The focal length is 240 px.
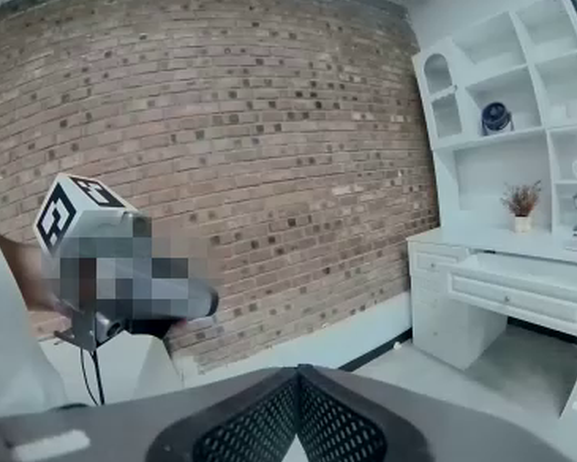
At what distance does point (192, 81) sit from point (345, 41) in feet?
3.16

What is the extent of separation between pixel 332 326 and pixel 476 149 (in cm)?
149.8

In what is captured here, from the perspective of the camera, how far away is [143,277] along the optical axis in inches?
6.77

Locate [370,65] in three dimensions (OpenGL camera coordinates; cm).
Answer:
(51.1, 107.4, -134.0)

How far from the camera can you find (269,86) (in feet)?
3.65

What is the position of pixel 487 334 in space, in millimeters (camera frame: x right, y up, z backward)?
(1231, -620, -1115)

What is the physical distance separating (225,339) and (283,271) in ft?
1.46

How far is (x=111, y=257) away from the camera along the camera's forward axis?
7.08 inches

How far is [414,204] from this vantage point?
1.52 m

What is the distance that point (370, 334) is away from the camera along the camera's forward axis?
4.475 ft

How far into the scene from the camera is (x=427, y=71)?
4.149ft

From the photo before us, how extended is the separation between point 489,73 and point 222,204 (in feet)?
5.07

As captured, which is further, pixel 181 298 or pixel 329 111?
pixel 329 111

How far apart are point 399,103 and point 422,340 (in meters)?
1.58

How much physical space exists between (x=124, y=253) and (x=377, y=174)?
4.646ft

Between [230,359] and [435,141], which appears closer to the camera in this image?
[230,359]

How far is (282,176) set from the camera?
45.58 inches

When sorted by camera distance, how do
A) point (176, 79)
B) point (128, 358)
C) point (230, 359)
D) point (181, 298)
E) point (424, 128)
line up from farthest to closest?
point (424, 128) → point (230, 359) → point (176, 79) → point (128, 358) → point (181, 298)

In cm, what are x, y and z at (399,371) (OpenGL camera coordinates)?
(66.5, -83.8, -120.8)

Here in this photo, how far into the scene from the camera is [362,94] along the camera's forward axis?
132.2 centimetres

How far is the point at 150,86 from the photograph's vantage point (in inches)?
35.85

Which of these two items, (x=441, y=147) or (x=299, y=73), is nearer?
(x=299, y=73)

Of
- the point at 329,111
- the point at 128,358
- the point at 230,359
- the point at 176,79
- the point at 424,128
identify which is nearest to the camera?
the point at 128,358
